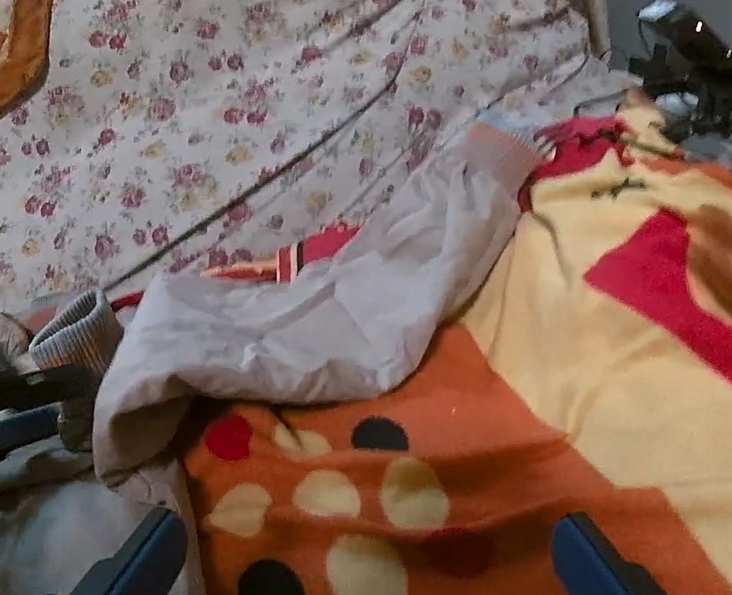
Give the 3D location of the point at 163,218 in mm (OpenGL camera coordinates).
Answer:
(-211, 91, -432)

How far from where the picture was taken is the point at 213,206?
43.6 cm

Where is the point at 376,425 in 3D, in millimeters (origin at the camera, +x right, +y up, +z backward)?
(6, -66, -224)

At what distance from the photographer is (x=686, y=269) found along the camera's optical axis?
7.92 inches

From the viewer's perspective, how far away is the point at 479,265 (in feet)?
0.888

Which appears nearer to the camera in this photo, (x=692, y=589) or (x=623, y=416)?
(x=692, y=589)

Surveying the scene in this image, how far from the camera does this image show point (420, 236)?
0.305 metres

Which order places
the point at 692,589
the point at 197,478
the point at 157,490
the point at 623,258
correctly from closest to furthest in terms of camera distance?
1. the point at 692,589
2. the point at 157,490
3. the point at 197,478
4. the point at 623,258

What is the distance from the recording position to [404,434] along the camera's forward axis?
21.6cm

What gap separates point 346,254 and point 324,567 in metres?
0.254

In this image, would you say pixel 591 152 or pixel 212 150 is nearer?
pixel 591 152

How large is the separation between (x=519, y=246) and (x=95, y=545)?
12.14 inches

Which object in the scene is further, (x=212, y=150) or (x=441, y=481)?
(x=212, y=150)

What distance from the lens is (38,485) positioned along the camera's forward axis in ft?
0.655

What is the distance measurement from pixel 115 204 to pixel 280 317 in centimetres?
27.9

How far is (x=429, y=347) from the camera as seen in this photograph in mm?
276

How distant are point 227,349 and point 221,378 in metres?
0.025

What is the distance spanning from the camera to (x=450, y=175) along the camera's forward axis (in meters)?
0.305

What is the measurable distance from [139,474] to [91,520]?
0.049m

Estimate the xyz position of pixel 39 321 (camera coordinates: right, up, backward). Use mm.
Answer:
(-356, -7, -390)

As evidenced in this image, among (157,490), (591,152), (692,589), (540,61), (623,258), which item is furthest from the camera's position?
(540,61)

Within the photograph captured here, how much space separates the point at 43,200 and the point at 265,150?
273mm

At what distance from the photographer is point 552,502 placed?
16.2 centimetres
